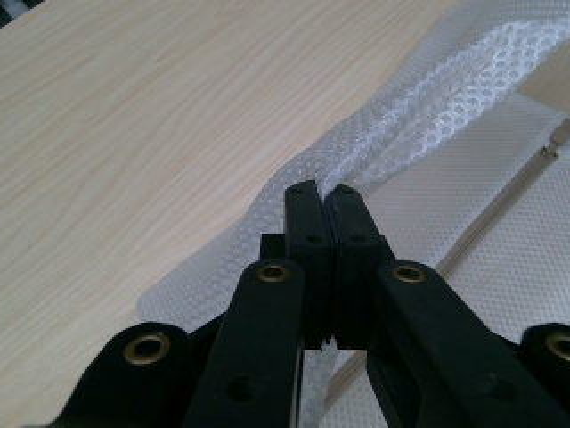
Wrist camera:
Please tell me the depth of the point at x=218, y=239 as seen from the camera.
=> 27.4 cm
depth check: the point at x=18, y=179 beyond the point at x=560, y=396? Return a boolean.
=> true
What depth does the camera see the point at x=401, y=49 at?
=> 32.8 cm
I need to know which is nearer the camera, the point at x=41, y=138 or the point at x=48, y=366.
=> the point at x=48, y=366
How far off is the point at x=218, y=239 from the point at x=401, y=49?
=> 22.4 cm
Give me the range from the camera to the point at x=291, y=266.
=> 7.9 cm
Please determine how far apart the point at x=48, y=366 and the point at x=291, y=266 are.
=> 24.9 cm
